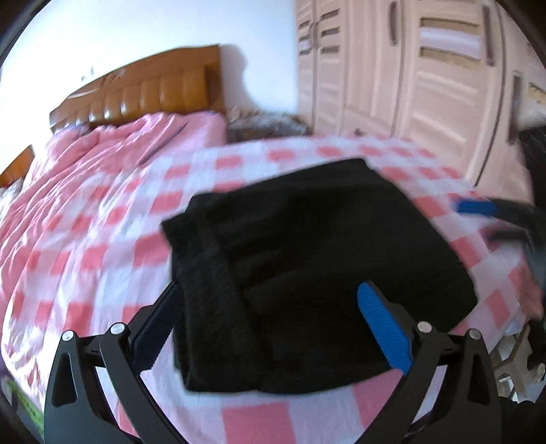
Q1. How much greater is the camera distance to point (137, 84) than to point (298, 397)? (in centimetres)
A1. 95.6 centimetres

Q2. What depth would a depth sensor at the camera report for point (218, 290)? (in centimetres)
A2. 14.0 centimetres

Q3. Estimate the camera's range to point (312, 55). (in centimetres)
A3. 107.7 centimetres

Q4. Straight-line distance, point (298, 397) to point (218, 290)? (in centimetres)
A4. 11.5 centimetres

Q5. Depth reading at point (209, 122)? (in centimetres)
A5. 112.7 centimetres

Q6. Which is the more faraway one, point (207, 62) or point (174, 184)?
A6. point (207, 62)

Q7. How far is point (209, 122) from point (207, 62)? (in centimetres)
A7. 59.1 centimetres

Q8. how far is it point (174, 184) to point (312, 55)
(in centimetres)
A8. 137.6 centimetres

